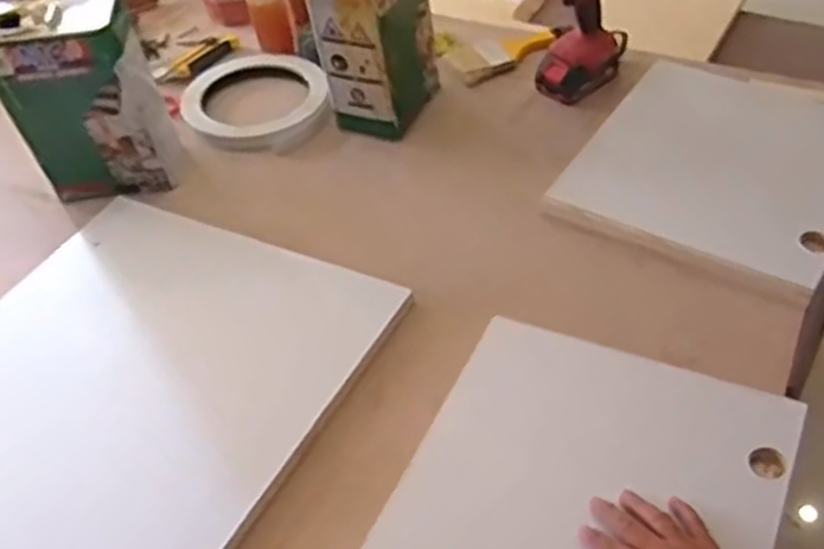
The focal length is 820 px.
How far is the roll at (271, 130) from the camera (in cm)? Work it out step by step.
Edge pixels: (179, 101), (330, 105)
True size: about 21.5 cm
Apparent size = sqrt((330 - 179)^2 + (105 - 101)^2) = 151 px
Distance = focal length * true size / apparent size = 820 * 21.5 / 151 = 116.8 cm
